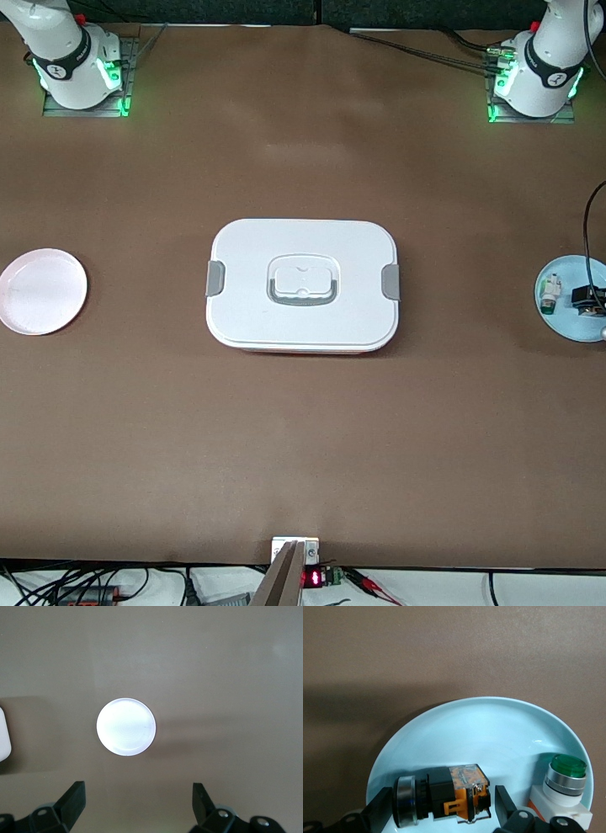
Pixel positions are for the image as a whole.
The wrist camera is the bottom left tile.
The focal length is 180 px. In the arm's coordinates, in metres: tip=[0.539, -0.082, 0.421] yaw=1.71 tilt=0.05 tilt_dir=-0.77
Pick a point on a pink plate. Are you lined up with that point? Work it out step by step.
Pink plate: pixel (126, 727)
Spot straight below the gripper: (152, 720)
Offset right in the picture ≈ -0.085 m
Offset up in the picture ≈ -0.022 m
Picture right, in the arm's axes = (cos(yaw), sin(yaw)) = (cos(1.71), sin(1.71)) = (-0.139, 0.990)
Picture up, in the arm's axes = (-sin(yaw), cos(yaw)) = (-0.990, -0.139)
Move = offset right * picture right + offset up * picture up = -0.085 * (-0.139, 0.990) + (-0.022) * (-0.990, -0.139) = (0.034, -0.081) m
Goal = tip + move = (0.539, -0.082) + (0.034, -0.081) = (0.573, -0.163) m
Length of the move = sqrt(0.034^2 + (-0.081)^2) = 0.088 m
Lined up (within 0.02 m)? 0.088 >= 0.02, so no
